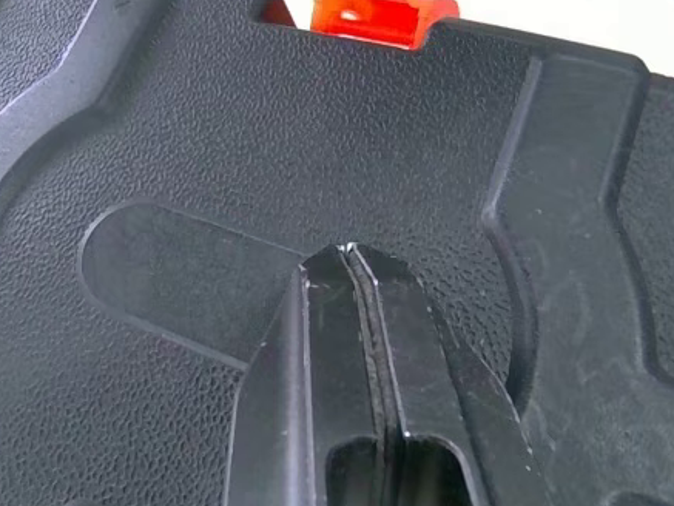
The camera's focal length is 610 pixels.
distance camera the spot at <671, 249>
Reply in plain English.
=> The camera sees the spot at <671, 249> at a depth of 10.3 cm.
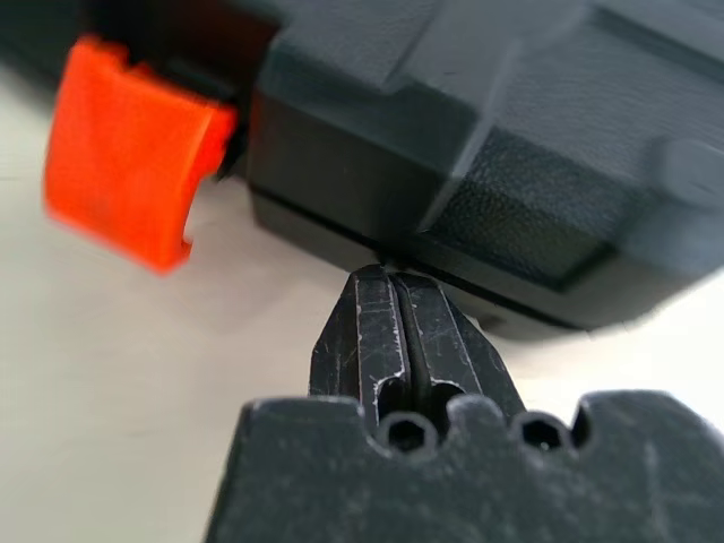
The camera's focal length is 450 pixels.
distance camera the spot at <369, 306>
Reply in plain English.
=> The camera sees the spot at <369, 306> at a depth of 7.3 cm.
